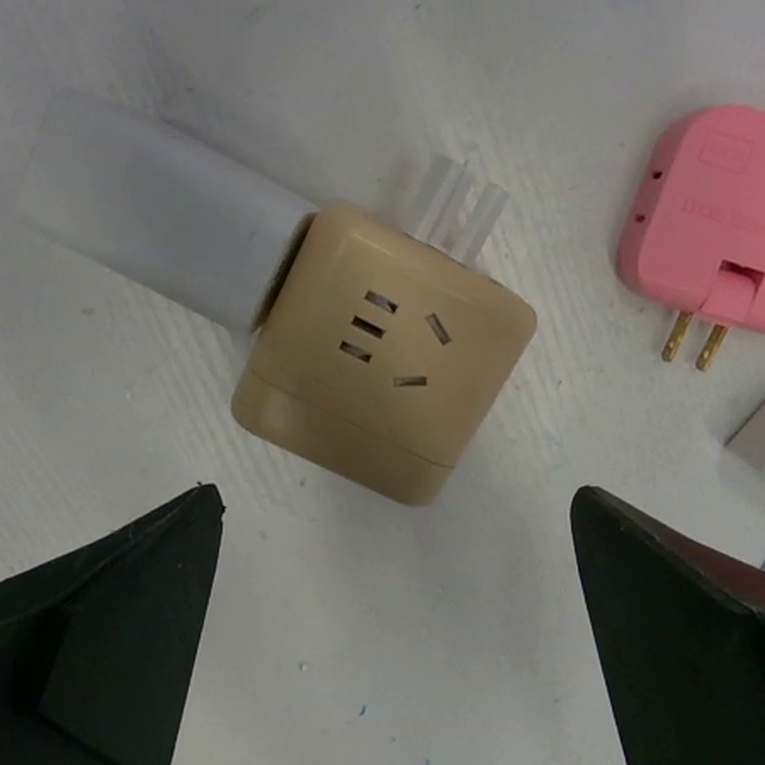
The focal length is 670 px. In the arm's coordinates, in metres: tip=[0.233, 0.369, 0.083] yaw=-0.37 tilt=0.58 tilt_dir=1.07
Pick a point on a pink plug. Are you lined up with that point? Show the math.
Pink plug: pixel (755, 208)
Spot straight below the gripper: (391, 477)
Offset right in the image ≈ 0.106 m
Offset up in the image ≈ 0.062 m
Image right, in the arm's axes = (cos(yaw), sin(yaw)) = (cos(-0.37), sin(-0.37)) = (0.932, -0.362)
Image up, in the arm's axes = (-sin(yaw), cos(yaw)) = (0.362, 0.932)
Move = offset right * image right + offset up * image up = 0.106 * (0.932, -0.362) + 0.062 * (0.362, 0.932) = (0.121, 0.019) m
Goal = tip + move = (0.233, 0.369) + (0.121, 0.019) = (0.354, 0.388) m
Distance to move = sqrt(0.121^2 + 0.019^2) = 0.122 m
Lined up (within 0.02 m)? 0.122 >= 0.02, so no
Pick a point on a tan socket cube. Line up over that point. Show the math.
Tan socket cube: pixel (390, 347)
Spot straight below the gripper: (391, 477)
Offset right in the image ≈ 0.000 m
Offset up in the image ≈ 0.032 m
Image right, in the arm's axes = (cos(yaw), sin(yaw)) = (cos(-0.37), sin(-0.37)) = (0.932, -0.362)
Image up, in the arm's axes = (-sin(yaw), cos(yaw)) = (0.362, 0.932)
Move = offset right * image right + offset up * image up = 0.000 * (0.932, -0.362) + 0.032 * (0.362, 0.932) = (0.012, 0.030) m
Goal = tip + move = (0.233, 0.369) + (0.012, 0.030) = (0.245, 0.399) m
Distance to move = sqrt(0.012^2 + 0.030^2) = 0.032 m
Already lined up (within 0.02 m)? 0.032 >= 0.02, so no
